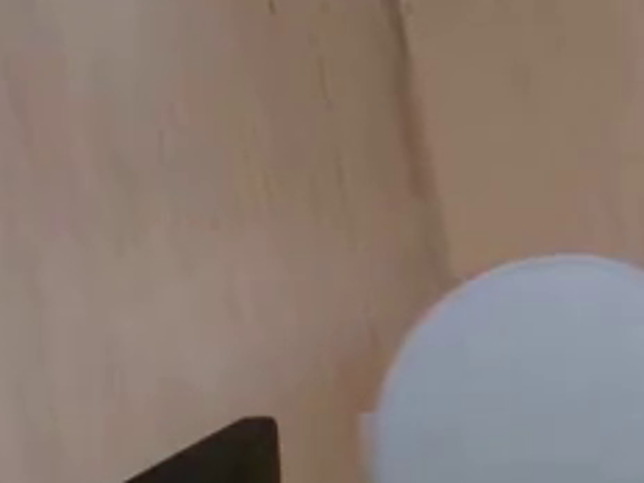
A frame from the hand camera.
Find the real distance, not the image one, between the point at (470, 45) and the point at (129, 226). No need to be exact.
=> About 7cm apart.
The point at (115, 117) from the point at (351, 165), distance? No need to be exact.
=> Roughly 4cm in a straight line.
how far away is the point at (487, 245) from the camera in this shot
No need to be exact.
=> Approximately 17cm.
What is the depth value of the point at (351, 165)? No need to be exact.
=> Looks like 17cm.
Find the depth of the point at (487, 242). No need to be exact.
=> Looks like 17cm.
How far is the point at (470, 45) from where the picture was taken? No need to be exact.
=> Somewhere near 17cm.
